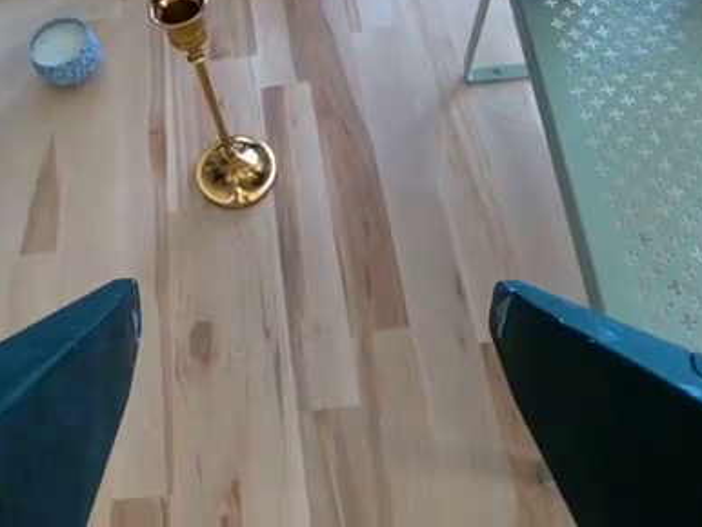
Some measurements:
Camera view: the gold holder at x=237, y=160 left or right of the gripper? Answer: left
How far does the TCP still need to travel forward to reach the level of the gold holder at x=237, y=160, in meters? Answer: 0.372
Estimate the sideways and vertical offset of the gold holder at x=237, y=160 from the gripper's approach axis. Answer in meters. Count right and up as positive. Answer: [-0.040, -0.084]
